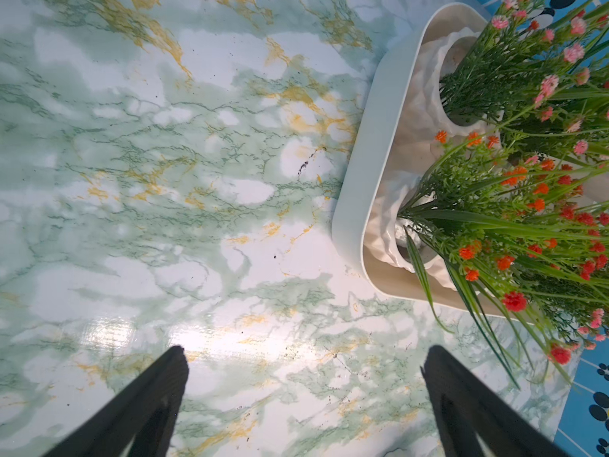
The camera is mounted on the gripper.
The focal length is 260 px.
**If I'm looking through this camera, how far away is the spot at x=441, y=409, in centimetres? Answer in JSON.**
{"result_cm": 8.8}

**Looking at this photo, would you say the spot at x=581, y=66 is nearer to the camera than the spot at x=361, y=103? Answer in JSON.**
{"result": true}

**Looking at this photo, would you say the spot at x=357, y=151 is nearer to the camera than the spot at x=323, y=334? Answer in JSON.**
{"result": true}

